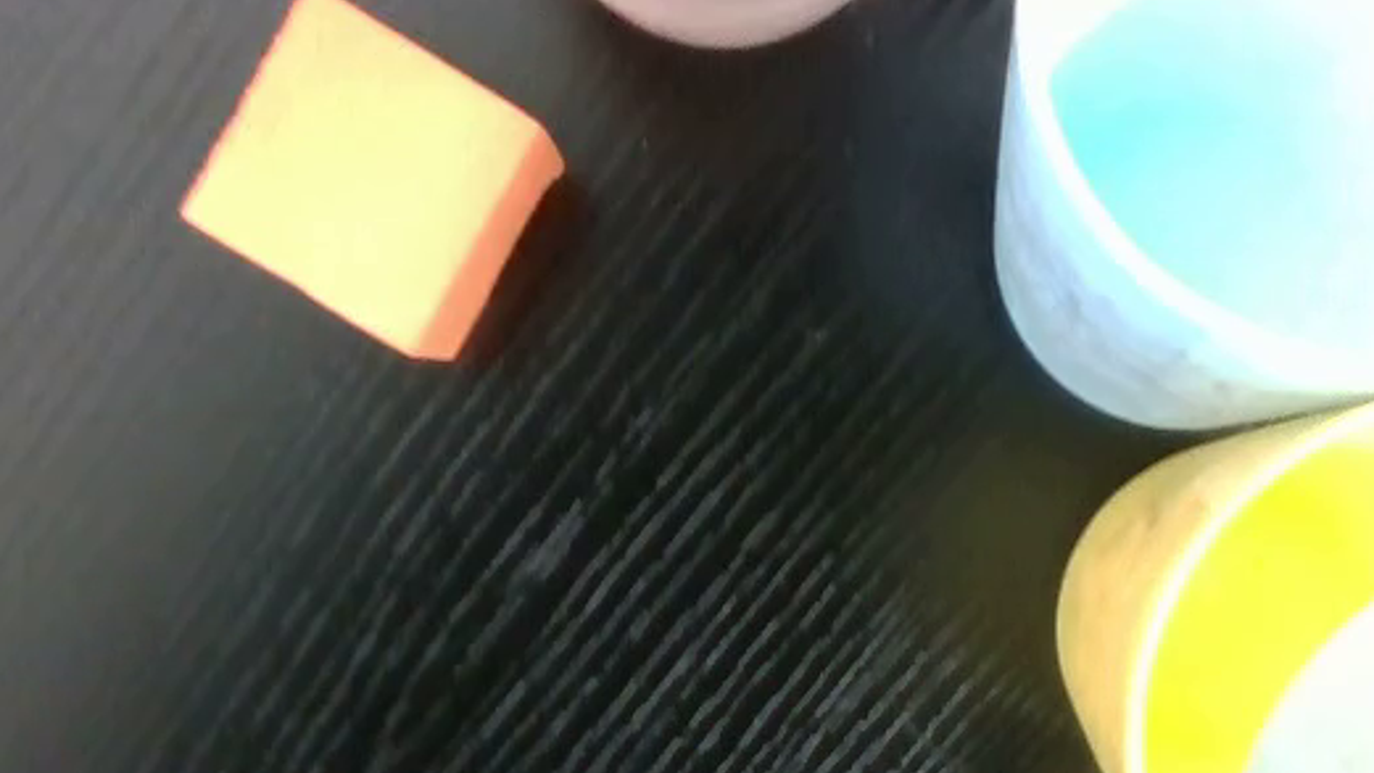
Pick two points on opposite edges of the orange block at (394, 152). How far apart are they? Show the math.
True size ~ 3.8 cm
Opposite edges: (308, 296), (448, 63)
Size in pixels = sqrt((448 - 308)**2 + (296 - 63)**2) = 272 px
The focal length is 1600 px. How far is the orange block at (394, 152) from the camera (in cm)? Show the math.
Depth = focal length * true size / size in pixels = 1600 * 3.8 / 272 = 22.4 cm
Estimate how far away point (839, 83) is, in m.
0.27
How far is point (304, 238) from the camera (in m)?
0.23
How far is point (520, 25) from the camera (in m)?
0.27
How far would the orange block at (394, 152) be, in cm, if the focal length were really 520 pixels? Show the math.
Depth = focal length * true size / size in pixels = 520 * 3.8 / 272 = 7.3 cm
